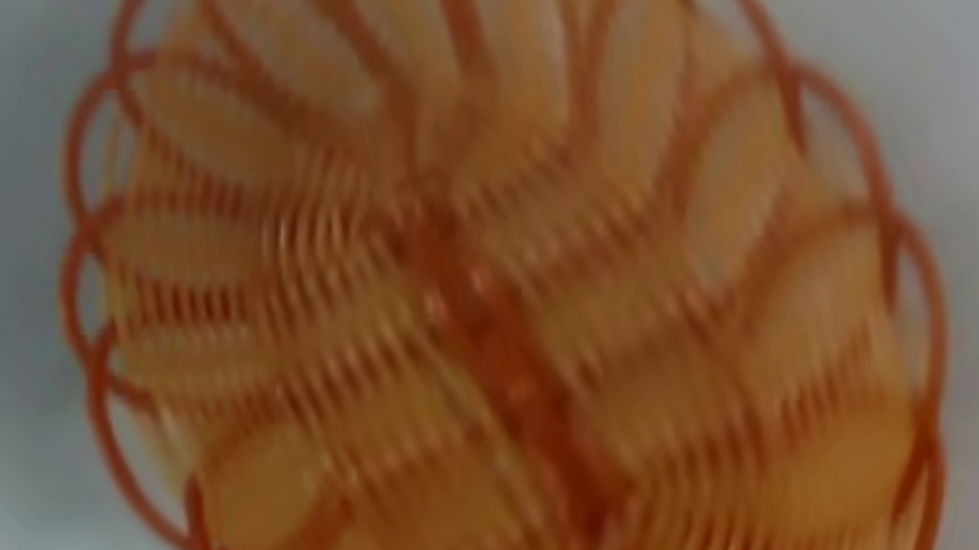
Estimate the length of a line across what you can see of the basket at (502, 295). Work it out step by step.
Physical span ~ 16.6 cm
Edges: (108, 458), (863, 122)
Span in pixels = sqrt((863 - 108)**2 + (458 - 122)**2) = 826 px
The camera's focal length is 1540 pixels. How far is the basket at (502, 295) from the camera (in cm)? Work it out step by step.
Distance from the camera = focal length * physical span / span in pixels = 1540 * 16.6 / 826 = 30.9 cm
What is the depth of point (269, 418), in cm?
29.6
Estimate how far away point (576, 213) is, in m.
0.301
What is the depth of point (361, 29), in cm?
31.5
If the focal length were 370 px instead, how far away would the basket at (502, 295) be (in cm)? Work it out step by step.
Distance from the camera = focal length * physical span / span in pixels = 370 * 16.6 / 826 = 7.4 cm
